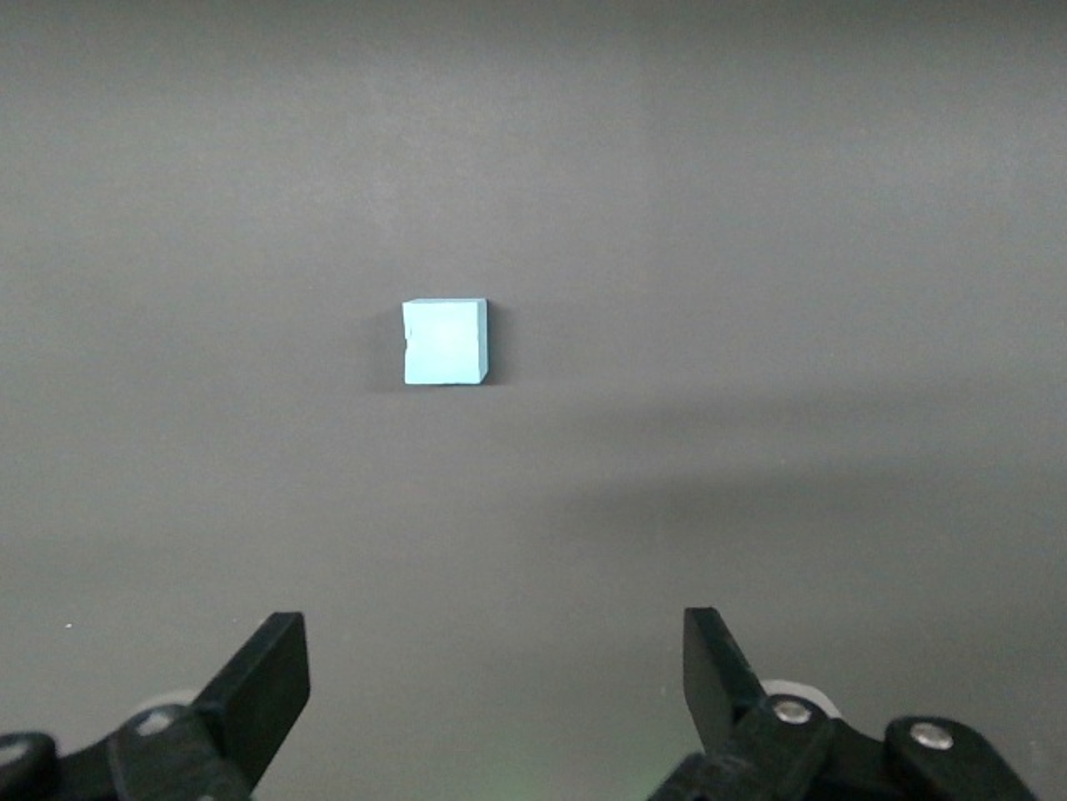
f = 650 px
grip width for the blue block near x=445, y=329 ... 6 cm.
